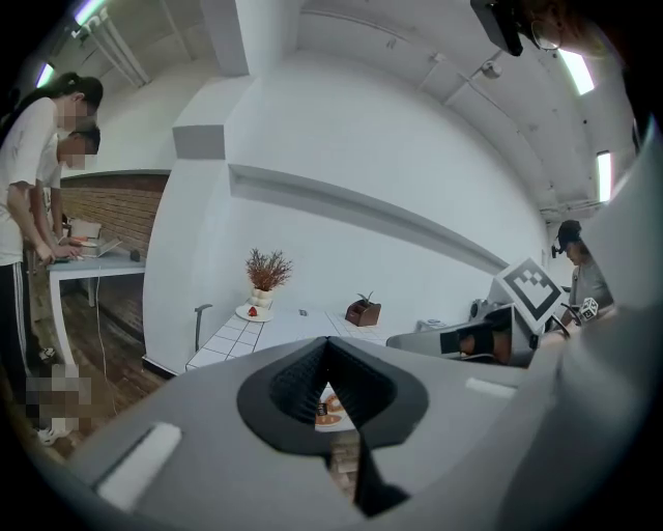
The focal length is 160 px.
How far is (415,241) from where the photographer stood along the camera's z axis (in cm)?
108.2

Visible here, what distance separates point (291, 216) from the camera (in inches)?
36.90

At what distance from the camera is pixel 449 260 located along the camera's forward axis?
3.759ft

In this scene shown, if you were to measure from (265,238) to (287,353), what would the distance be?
938 mm

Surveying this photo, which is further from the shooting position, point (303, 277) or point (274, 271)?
point (303, 277)

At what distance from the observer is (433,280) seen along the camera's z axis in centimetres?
111.9

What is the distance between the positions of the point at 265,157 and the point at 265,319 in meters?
0.858

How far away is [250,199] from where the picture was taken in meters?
0.892

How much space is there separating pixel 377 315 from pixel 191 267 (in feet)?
3.419

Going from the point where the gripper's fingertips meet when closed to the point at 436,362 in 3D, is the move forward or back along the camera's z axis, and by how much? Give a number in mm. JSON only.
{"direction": "back", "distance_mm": 47}

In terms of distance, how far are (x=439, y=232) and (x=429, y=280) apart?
390 millimetres

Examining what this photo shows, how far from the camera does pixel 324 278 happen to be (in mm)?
979

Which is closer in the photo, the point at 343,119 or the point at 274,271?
the point at 274,271

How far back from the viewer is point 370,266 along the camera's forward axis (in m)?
1.026

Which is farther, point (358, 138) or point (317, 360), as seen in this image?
point (358, 138)

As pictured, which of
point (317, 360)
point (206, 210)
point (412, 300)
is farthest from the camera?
point (412, 300)

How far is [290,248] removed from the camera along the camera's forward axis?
3.090 feet

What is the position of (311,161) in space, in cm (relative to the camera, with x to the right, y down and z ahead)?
(-10.7, -58.5, 79.9)

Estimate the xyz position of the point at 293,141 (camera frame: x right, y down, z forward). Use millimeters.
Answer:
(-216, -725, 779)

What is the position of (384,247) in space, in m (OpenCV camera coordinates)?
(0.379, -0.110, 1.041)

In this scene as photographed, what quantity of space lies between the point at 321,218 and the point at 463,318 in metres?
1.612

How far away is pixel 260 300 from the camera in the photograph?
66.1 centimetres

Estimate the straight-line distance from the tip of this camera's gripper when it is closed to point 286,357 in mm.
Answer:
47

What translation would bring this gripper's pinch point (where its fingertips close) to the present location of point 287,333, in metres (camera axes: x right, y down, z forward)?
(-0.151, 0.183, 0.379)

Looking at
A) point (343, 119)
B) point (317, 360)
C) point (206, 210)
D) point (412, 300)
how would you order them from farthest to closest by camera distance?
point (412, 300) > point (343, 119) > point (206, 210) > point (317, 360)

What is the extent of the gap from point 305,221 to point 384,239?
1.808 ft

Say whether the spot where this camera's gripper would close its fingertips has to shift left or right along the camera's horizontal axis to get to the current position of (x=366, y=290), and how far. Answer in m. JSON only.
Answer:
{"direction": "right", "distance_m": 0.235}
